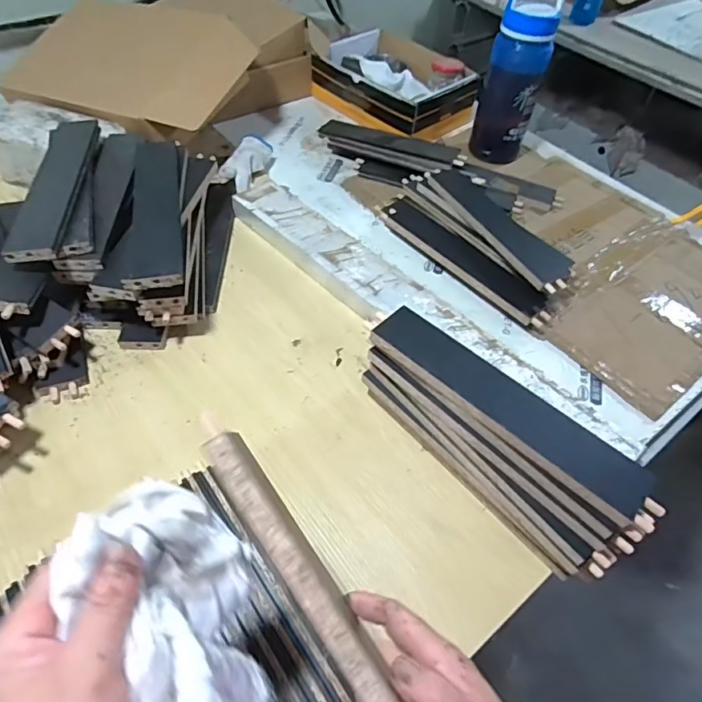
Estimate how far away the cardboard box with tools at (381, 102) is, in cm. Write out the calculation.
Endpoints: (313, 52), (470, 109)
Physical size ≈ 36.6 cm
Apparent size = √((470 - 313)² + (109 - 52)²) = 167 px
Focal length ≈ 500 px
Distance = focal length × physical size / apparent size = 500 × 36.6 / 167 = 109.6 cm
